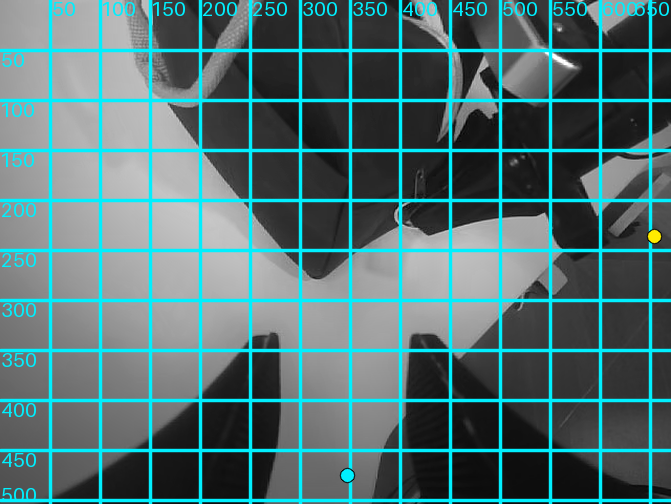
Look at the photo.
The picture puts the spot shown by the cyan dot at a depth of 31.2 centimeters.
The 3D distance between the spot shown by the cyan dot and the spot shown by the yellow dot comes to 129.2 centimeters.
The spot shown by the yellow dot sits 131.7 centimeters from the camera.
